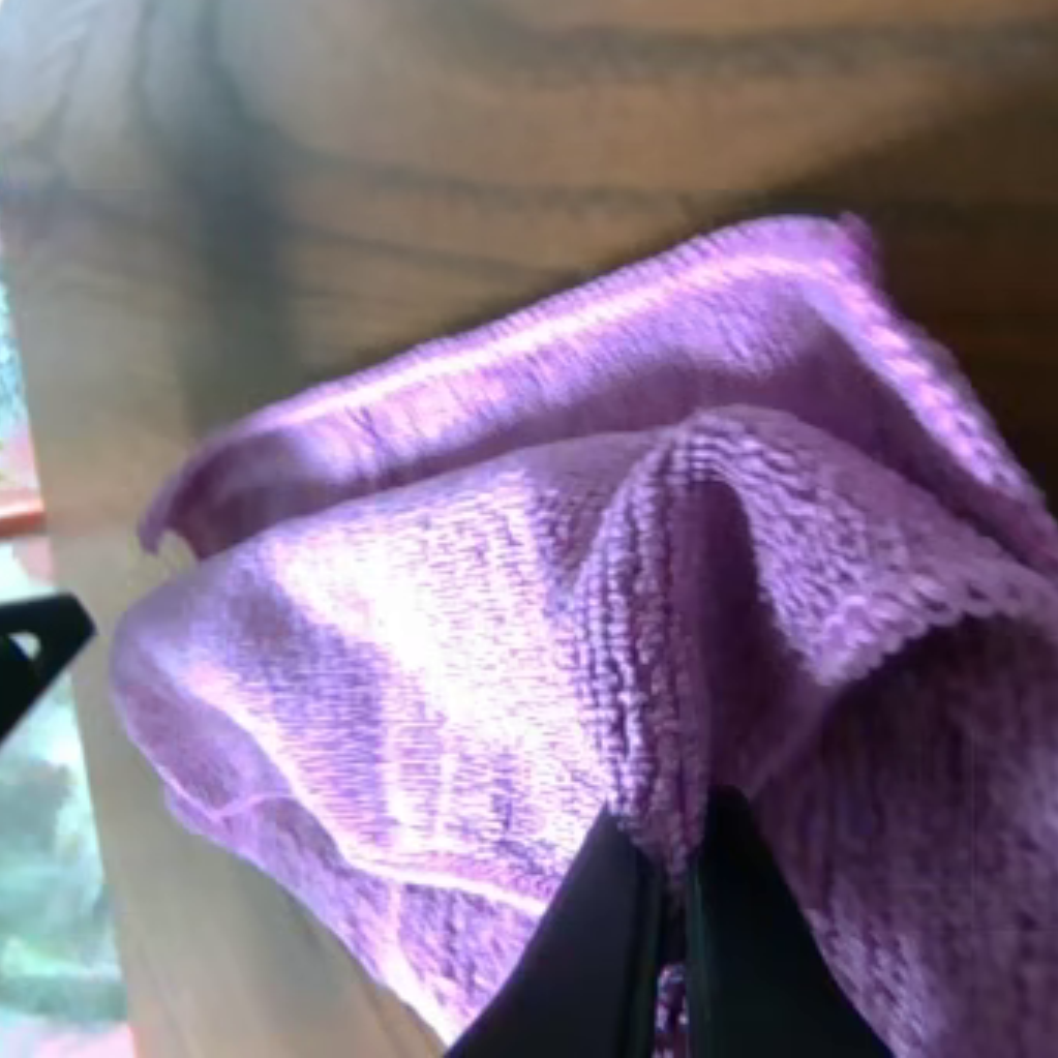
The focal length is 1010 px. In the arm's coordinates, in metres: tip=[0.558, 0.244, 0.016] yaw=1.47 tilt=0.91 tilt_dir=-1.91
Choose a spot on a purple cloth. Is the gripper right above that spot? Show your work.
Purple cloth: pixel (634, 556)
Where the gripper would land: (767, 815)
Error right in the picture ≈ -0.004 m
Error up in the picture ≈ 0.029 m
Picture right, in the arm's axes = (cos(yaw), sin(yaw)) = (cos(1.47), sin(1.47)) = (0.101, 0.995)
Picture up, in the arm's axes = (-sin(yaw), cos(yaw)) = (-0.995, 0.101)
Move = error right × picture right + error up × picture up = -0.004 × (0.101, 0.995) + 0.029 × (-0.995, 0.101) = (-0.029, -0.001) m
New position = tip + move = (0.558, 0.244) + (-0.029, -0.001) = (0.529, 0.243) m
Distance to move = √((-0.029)² + (-0.001)²) = 0.029 m
Lined up (within 0.02 m)? 0.029 ≥ 0.02, so no
